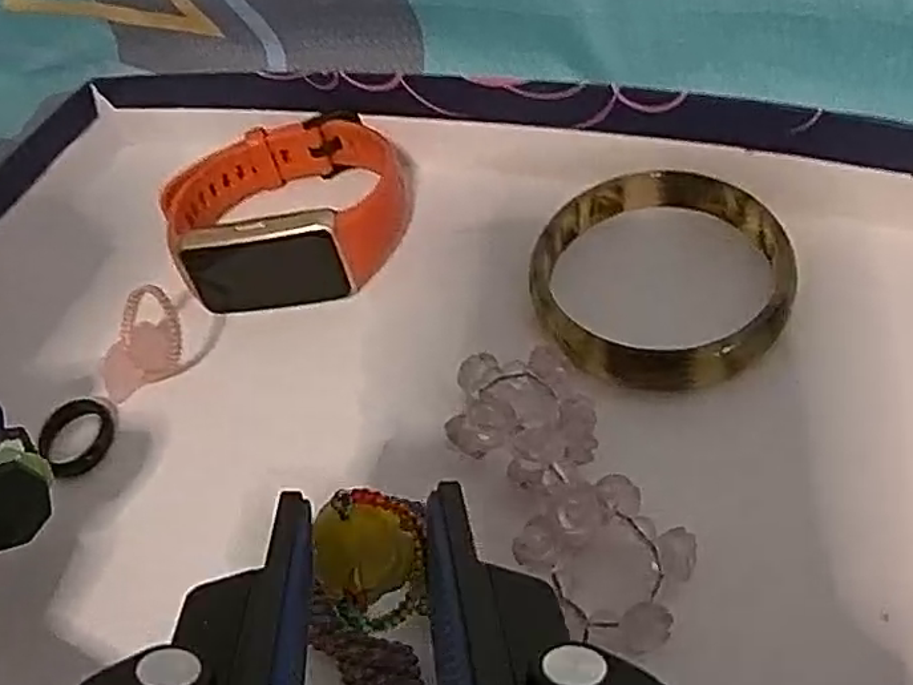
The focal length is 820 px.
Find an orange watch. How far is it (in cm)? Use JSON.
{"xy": [302, 256], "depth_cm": 19.5}
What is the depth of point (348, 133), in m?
0.231
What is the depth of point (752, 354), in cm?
15.6
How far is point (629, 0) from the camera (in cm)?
23.6
